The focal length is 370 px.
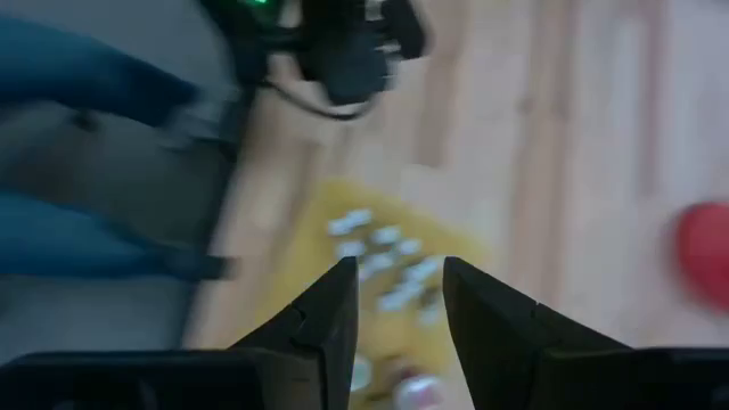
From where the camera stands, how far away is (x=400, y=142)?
45.2cm

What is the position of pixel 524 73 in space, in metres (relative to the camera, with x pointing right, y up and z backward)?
(0.214, 0.180, -0.496)

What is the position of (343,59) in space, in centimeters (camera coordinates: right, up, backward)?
(-1.7, 11.5, -29.0)

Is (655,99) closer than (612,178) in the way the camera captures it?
No

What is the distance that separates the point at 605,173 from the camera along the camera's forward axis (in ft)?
1.59

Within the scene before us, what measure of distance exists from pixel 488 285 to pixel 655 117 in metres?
0.59

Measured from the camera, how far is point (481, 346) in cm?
7.9

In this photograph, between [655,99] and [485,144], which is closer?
[485,144]

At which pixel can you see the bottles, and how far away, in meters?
(384, 235), 0.425 meters

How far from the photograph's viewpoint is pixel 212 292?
389 mm

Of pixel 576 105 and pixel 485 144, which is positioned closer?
pixel 485 144

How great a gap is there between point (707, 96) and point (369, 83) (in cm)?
55.1

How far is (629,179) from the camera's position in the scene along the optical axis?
0.49 m

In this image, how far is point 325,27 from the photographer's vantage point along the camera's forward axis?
0.954ft

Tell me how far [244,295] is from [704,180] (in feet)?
2.03

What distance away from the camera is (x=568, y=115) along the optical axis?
19.41 inches

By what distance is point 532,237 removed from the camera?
0.45m
